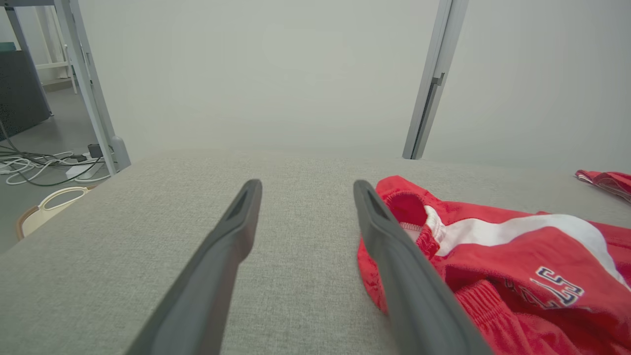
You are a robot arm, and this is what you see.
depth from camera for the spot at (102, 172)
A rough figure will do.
roughly 1.13 metres
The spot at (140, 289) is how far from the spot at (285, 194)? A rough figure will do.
roughly 0.19 metres
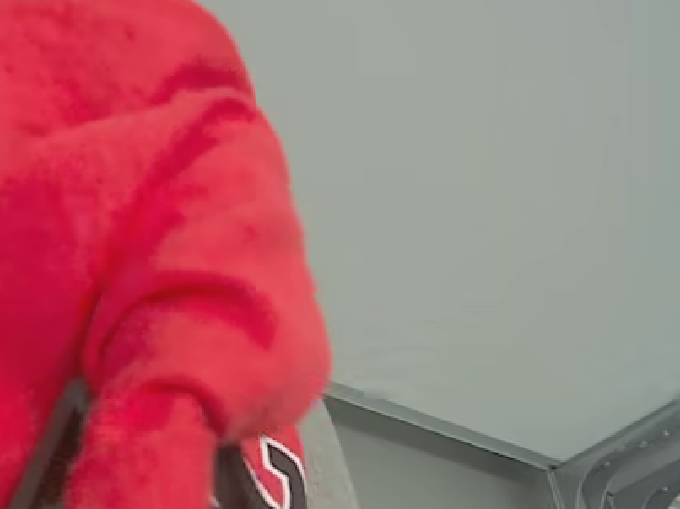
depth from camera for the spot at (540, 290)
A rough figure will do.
roughly 0.77 metres
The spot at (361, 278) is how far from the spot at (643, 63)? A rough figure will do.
roughly 0.25 metres
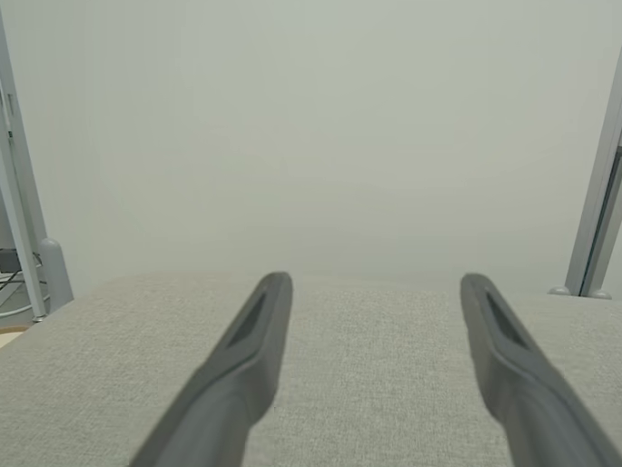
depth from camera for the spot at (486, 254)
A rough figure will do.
roughly 0.75 metres
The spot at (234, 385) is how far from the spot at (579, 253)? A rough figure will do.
roughly 0.79 metres
